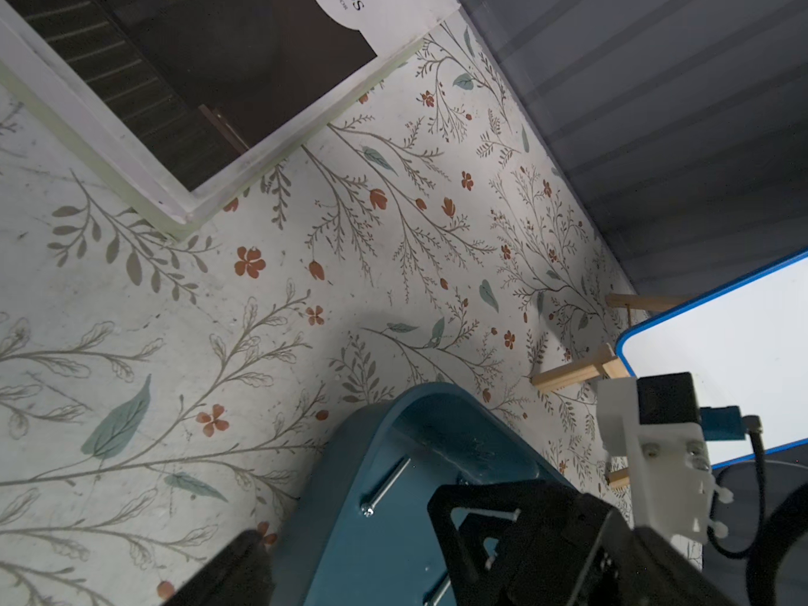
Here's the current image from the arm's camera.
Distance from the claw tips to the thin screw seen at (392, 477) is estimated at 7 inches.
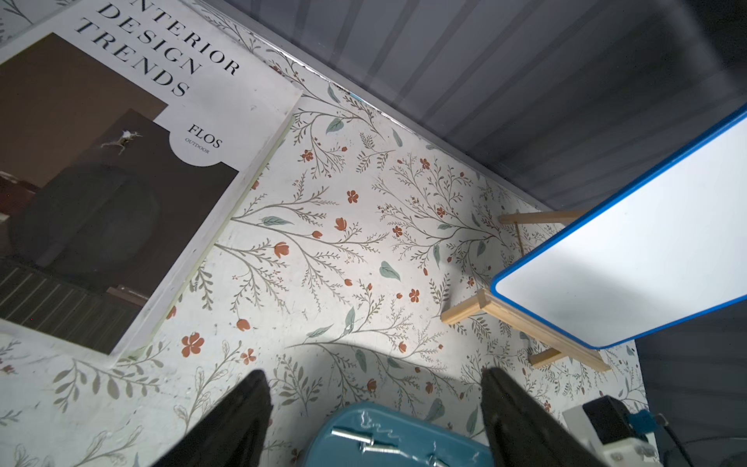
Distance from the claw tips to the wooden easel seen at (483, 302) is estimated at 8 inches.
